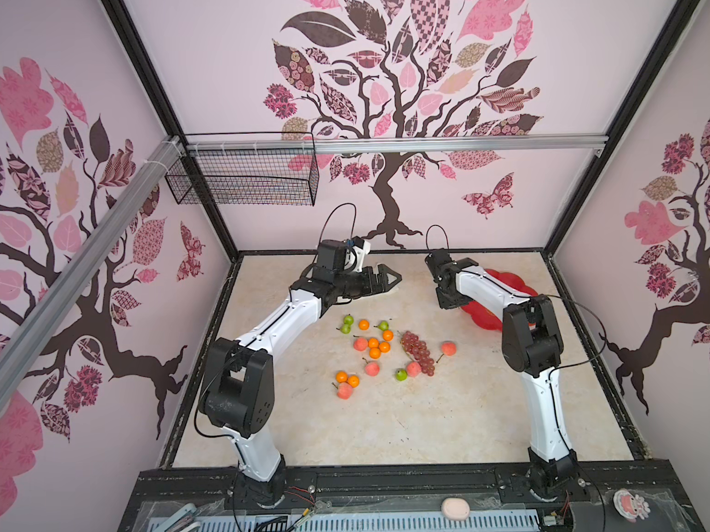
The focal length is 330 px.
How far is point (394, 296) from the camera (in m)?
1.11
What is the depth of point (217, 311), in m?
1.13
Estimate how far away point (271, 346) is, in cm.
50.7
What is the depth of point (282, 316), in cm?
56.6
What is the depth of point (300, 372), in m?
0.94
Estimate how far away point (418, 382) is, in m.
0.92
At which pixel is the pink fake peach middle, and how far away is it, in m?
(372, 368), 0.906 m
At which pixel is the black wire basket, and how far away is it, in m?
(196, 181), 0.972 m
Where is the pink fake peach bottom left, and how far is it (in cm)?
(344, 391), 86.7 cm
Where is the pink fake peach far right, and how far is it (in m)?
(448, 348), 0.945 m
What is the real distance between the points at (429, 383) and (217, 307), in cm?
75.1
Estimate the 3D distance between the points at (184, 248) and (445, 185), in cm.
82.2
